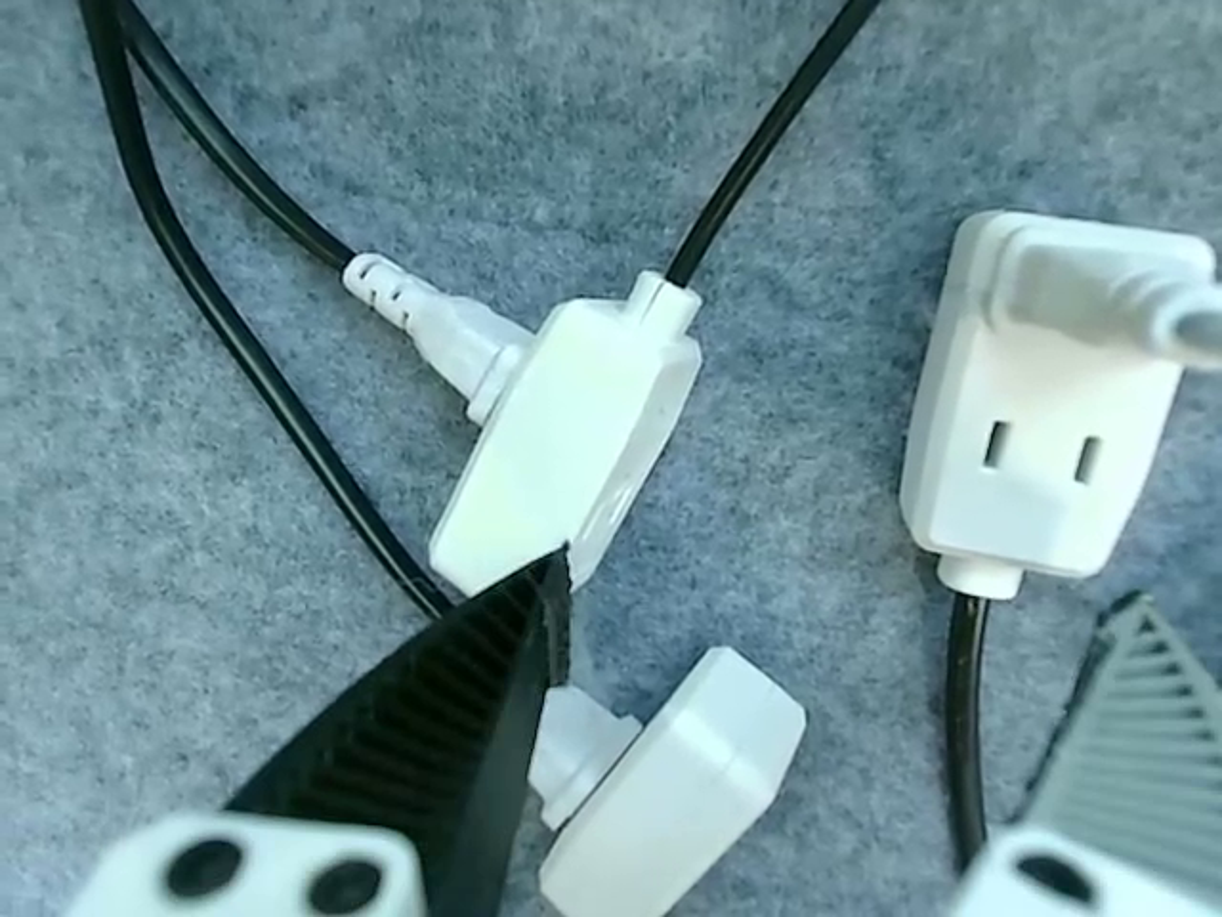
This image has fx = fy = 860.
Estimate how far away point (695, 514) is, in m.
0.15
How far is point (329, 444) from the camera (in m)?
0.16
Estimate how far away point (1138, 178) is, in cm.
12.5
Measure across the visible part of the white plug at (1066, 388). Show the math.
Physical span ≈ 5.5 cm
Endpoints: (1017, 591), (1107, 226)
Span in the image = √((1107 − 1017)² + (591 − 226)²) = 376 px
